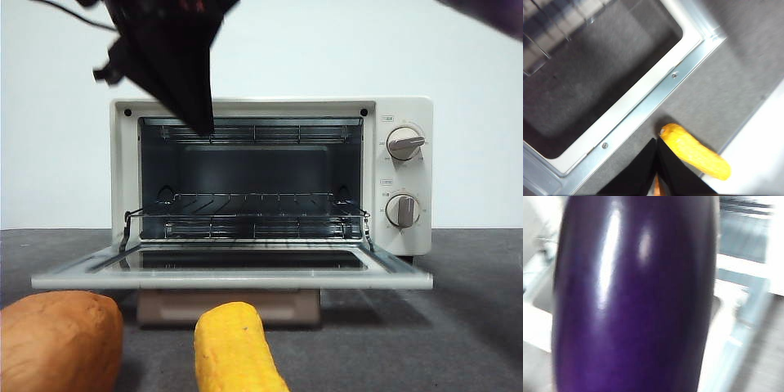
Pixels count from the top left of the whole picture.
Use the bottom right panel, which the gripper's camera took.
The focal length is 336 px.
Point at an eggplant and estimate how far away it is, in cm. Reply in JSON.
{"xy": [634, 323], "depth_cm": 7.1}
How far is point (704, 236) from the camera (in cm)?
7.2
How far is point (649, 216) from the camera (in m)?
0.066
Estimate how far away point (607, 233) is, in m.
0.068
